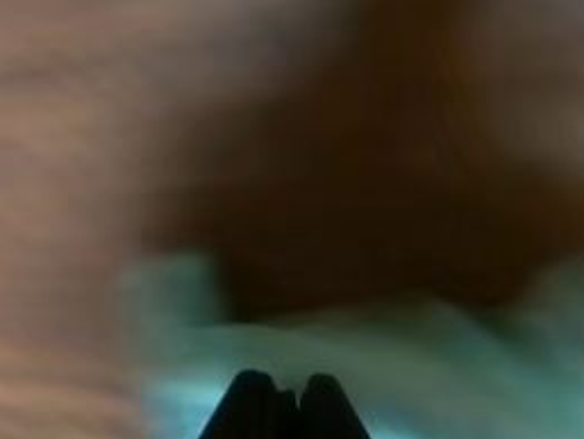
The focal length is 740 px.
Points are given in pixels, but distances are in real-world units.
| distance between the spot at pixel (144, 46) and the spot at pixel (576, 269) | 3 inches |
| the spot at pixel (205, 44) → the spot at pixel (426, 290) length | 2 inches |
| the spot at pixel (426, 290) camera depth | 4 inches |
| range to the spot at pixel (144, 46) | 4 inches |
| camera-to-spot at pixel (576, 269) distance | 4 inches |
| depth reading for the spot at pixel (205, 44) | 4 inches |
